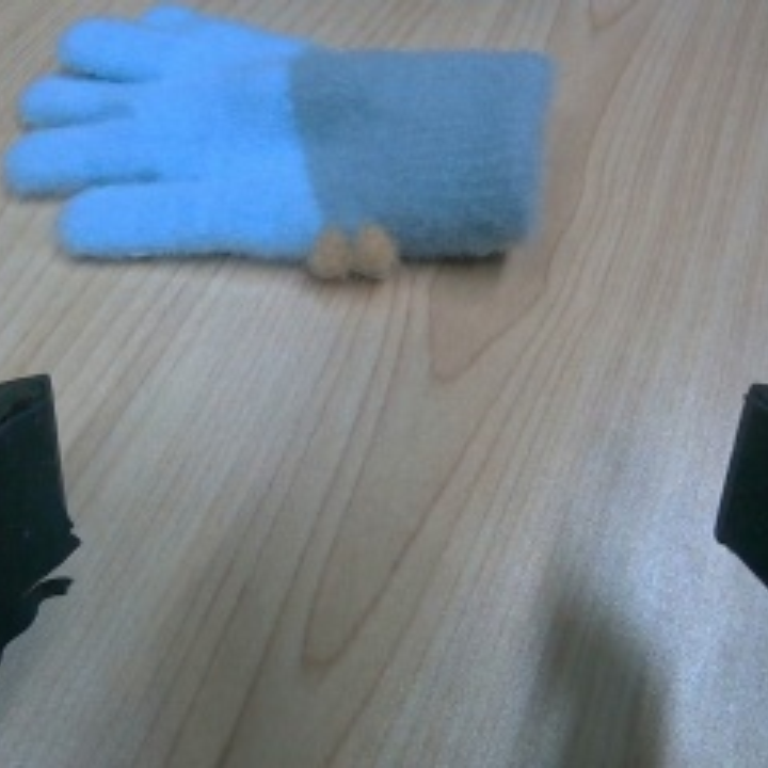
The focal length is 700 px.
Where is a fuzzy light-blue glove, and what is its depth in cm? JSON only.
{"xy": [228, 139], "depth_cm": 16.0}
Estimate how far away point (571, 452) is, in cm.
12.8
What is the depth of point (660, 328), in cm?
14.2
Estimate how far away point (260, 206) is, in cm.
15.1
